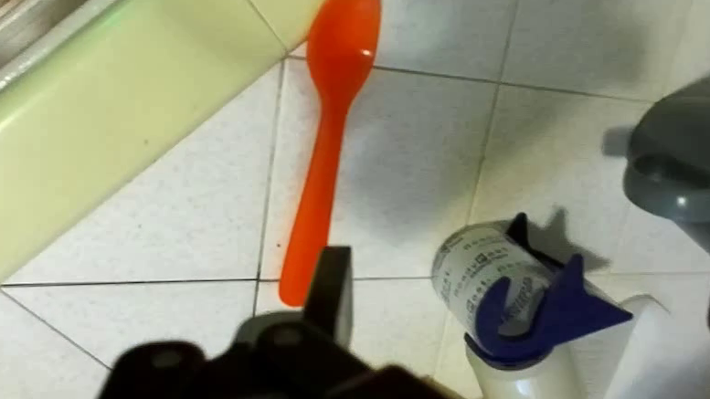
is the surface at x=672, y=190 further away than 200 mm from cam yes
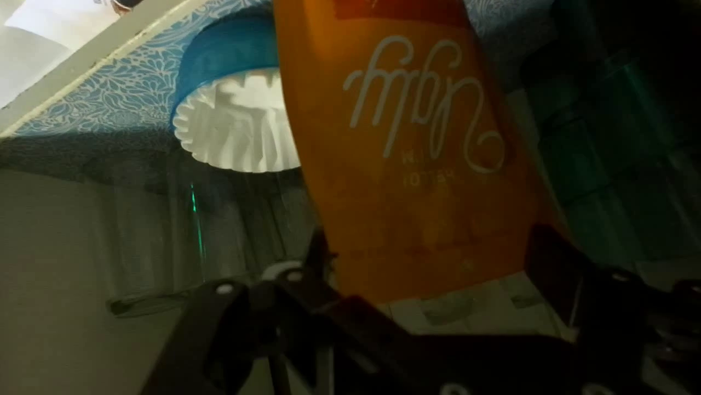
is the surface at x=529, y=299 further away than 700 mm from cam no
